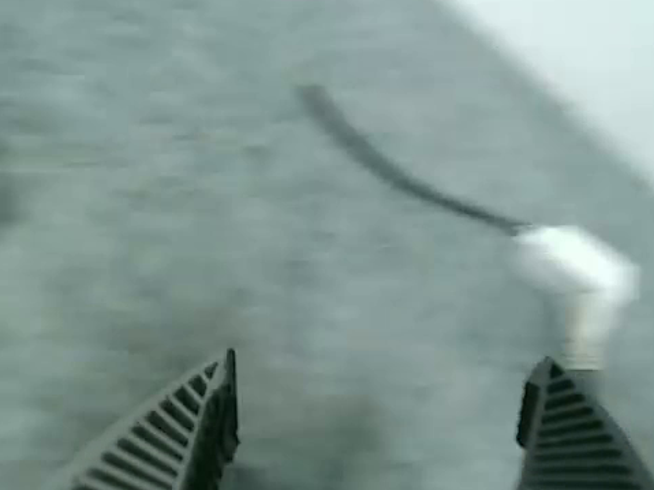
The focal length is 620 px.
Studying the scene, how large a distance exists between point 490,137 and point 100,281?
25.9 cm

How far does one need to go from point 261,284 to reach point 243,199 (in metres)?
0.03

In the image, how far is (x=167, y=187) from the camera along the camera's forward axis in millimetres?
206

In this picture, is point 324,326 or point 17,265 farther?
point 324,326

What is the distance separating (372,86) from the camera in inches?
12.32

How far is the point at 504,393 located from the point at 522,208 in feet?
0.40

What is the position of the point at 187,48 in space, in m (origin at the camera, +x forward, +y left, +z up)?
(0.244, 0.055, 0.077)

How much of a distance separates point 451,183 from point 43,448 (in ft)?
0.75

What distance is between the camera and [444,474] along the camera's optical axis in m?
0.22

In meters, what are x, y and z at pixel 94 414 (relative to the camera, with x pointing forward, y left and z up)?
(0.159, 0.061, -0.045)

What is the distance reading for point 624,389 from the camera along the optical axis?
328 mm

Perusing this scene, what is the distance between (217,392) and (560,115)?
0.40m

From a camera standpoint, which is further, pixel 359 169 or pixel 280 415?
pixel 359 169

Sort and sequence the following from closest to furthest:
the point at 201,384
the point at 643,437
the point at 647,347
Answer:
1. the point at 201,384
2. the point at 643,437
3. the point at 647,347

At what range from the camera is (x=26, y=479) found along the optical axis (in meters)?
0.14

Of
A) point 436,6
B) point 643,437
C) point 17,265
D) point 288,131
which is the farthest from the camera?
point 436,6

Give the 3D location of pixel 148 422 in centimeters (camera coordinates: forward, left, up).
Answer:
(9.9, 2.9, -2.9)

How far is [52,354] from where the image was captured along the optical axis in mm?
159

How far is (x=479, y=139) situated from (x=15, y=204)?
0.26m

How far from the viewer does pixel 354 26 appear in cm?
32.9

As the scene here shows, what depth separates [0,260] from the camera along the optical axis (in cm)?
16.2

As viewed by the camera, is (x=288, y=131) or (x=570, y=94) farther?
(x=570, y=94)

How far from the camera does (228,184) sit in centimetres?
22.4
